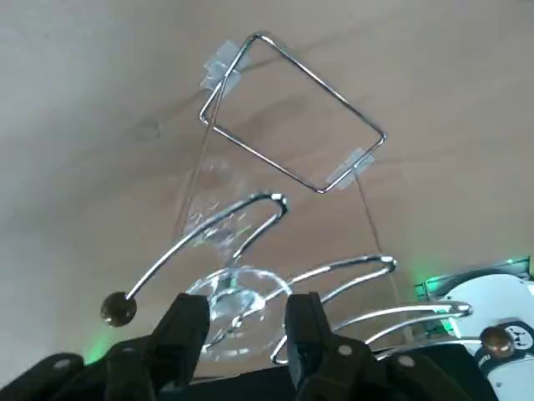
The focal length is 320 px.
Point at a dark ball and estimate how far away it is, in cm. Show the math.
Location: (118, 311)
Edges: (104, 301), (132, 318)
Size in pixels = √((132 − 104)² + (318 − 301)²) = 33 px
Real size ≈ 1.9 cm
Distance from the camera = focal length × real size ÷ size in pixels = 320 × 1.9 ÷ 33 = 18.4 cm
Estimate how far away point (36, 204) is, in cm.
46.5
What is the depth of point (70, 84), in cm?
34.8
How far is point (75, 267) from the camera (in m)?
0.569
